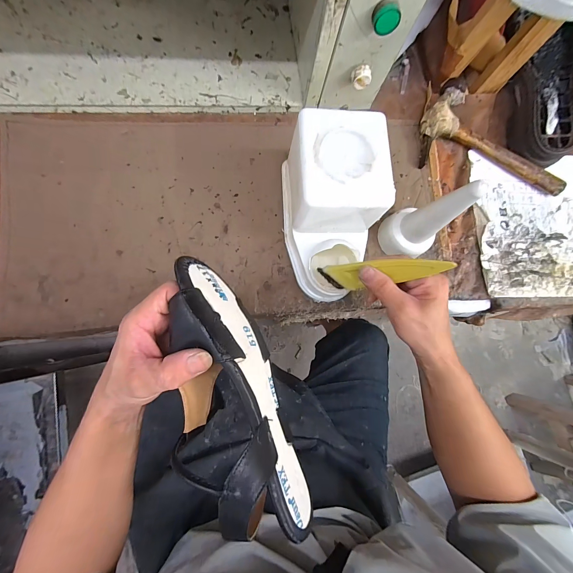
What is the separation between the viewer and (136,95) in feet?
1.279

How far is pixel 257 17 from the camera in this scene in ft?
1.427

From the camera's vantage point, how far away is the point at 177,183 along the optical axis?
0.387m

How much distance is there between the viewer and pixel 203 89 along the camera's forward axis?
0.404 meters

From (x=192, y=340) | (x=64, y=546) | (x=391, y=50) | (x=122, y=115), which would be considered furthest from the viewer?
(x=122, y=115)

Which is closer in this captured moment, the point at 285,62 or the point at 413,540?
the point at 413,540

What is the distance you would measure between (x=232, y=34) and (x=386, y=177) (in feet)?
1.158

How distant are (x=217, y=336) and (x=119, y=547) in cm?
26.7

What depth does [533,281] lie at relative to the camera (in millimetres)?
418

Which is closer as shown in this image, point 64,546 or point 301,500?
point 301,500

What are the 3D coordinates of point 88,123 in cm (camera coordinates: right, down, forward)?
(-27.3, -22.4, 38.5)

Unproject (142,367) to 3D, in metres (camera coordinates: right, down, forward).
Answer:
(-0.104, 0.059, 0.203)

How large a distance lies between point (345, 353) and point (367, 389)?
8.3cm

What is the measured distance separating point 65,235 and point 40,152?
0.385 ft

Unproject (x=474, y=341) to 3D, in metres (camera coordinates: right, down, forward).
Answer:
(0.769, 0.224, 1.144)

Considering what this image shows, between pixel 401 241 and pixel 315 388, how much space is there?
1.115ft

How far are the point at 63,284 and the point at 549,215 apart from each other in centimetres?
71.5

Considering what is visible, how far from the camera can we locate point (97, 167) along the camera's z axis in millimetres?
375

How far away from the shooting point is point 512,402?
1.093 meters

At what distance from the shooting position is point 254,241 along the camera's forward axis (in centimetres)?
39.0

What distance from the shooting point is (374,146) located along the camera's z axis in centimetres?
30.1

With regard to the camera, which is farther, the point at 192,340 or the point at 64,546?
the point at 64,546

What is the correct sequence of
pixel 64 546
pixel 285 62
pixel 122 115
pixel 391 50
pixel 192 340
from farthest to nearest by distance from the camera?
pixel 285 62 → pixel 122 115 → pixel 391 50 → pixel 64 546 → pixel 192 340
